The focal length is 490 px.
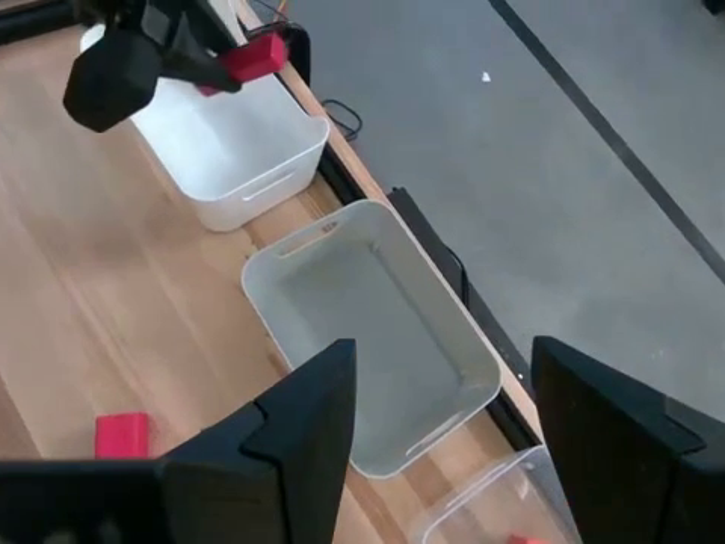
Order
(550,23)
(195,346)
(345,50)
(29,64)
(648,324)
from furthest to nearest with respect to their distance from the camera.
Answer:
(550,23)
(345,50)
(648,324)
(29,64)
(195,346)

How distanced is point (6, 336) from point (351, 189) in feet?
1.05

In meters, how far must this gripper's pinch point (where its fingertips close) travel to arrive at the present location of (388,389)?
0.35

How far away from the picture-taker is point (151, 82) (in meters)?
0.32

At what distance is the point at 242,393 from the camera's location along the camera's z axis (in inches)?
16.92

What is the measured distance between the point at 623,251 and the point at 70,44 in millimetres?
1612

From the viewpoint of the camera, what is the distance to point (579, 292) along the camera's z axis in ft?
4.95

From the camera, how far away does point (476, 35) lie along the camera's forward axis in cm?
184.1

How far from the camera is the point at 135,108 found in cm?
32.7

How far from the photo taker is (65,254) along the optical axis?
0.45 m

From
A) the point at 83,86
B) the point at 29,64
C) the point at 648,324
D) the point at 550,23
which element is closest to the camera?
the point at 83,86

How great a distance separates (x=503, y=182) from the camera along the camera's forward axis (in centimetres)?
161.7

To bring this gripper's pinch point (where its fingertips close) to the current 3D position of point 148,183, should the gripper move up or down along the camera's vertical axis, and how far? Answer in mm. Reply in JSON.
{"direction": "up", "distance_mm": 103}

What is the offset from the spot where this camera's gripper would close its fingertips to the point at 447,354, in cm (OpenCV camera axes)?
(6.1, 5.8, 34.7)

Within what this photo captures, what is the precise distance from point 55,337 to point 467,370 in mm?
351

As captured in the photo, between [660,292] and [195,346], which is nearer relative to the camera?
[195,346]

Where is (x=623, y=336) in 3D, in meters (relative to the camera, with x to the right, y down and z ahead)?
(0.826, 0.203, 1.479)

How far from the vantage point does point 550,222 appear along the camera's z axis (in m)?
1.59

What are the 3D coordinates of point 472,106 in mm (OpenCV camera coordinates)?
(393, -589, 1713)

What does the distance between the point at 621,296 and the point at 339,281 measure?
1.37 m

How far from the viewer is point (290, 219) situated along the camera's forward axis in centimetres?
49.6

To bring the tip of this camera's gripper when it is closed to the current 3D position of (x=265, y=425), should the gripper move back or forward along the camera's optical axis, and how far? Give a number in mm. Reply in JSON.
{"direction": "back", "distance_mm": 39}

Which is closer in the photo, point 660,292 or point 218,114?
point 218,114

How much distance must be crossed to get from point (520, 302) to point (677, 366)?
22.22 inches

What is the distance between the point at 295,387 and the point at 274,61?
38.2cm

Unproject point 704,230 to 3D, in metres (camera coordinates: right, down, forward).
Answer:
(1.263, -0.154, 1.691)
